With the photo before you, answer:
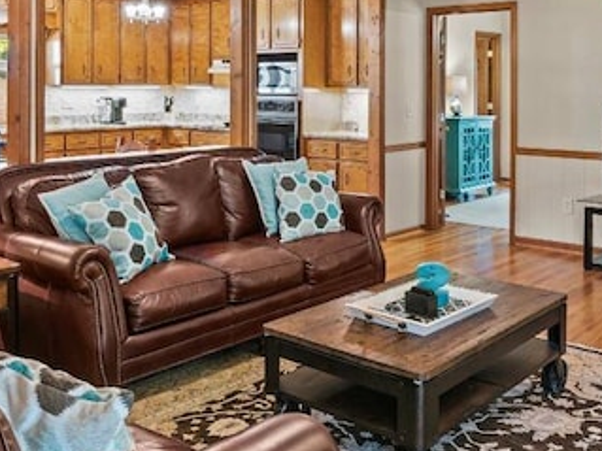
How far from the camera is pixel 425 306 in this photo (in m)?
3.18

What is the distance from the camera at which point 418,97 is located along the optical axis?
7926mm

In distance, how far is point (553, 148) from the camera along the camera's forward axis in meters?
7.10

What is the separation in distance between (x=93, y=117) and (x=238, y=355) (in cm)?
591

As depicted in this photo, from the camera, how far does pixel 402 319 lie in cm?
313

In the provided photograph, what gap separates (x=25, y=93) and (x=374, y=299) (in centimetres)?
237

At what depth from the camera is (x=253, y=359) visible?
4174 mm

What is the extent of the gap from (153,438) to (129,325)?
151 cm

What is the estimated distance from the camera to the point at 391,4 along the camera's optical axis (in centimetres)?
745

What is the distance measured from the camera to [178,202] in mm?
4451

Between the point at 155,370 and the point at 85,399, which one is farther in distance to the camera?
the point at 155,370

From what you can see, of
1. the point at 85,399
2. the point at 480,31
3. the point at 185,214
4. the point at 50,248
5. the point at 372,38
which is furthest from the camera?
the point at 480,31

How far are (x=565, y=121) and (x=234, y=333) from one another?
163 inches

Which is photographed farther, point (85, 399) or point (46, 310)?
point (46, 310)

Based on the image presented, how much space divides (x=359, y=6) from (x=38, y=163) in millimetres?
4200

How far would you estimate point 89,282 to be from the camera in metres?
3.43

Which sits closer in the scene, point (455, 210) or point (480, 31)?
point (455, 210)

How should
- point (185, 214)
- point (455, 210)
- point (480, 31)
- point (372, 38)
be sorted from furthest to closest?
point (480, 31) → point (455, 210) → point (372, 38) → point (185, 214)

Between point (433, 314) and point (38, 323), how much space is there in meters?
1.80

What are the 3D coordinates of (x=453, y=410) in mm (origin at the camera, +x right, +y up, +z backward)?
(554, -672, -2981)

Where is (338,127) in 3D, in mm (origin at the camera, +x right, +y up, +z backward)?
(384, 1002, -8514)

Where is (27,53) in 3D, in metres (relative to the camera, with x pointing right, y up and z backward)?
(-1.50, 0.94, -4.53)

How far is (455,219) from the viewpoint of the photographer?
8.74 meters
